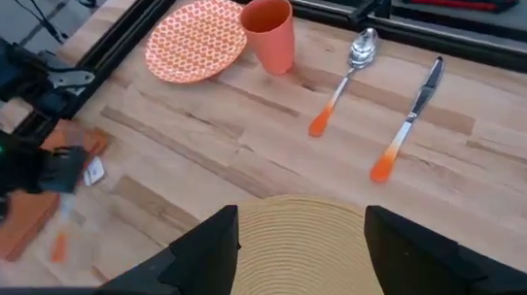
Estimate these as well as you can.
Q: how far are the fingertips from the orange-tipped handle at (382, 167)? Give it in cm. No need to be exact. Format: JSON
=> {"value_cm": 35}
